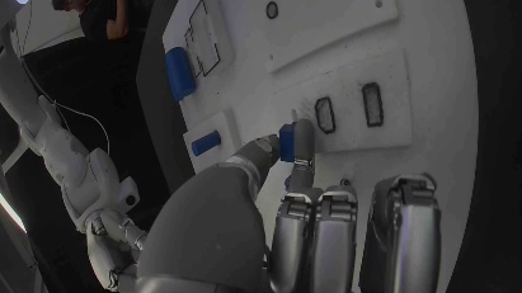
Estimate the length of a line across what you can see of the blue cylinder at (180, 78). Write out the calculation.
Actual size ≈ 6.2 cm
Edge pixels: (172, 50), (186, 95)
Apparent size = √((186 − 172)² + (95 − 50)²) = 47 px
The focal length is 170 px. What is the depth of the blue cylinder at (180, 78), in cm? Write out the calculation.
Depth = focal length × actual size ÷ apparent size = 170 × 6.2 ÷ 47 = 22.4 cm
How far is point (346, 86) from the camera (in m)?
0.109
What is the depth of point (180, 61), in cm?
22.0
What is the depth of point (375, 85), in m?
0.095
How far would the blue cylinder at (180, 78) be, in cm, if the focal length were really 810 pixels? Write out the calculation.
Depth = focal length × actual size ÷ apparent size = 810 × 6.2 ÷ 47 = 106.9 cm
